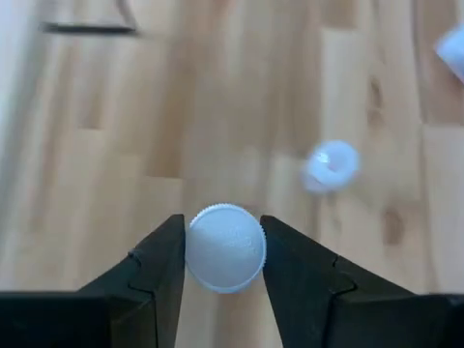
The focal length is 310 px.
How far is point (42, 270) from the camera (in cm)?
29.7
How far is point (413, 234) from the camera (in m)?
0.272
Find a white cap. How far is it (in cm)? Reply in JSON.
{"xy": [226, 237], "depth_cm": 9.6}
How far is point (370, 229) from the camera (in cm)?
27.7
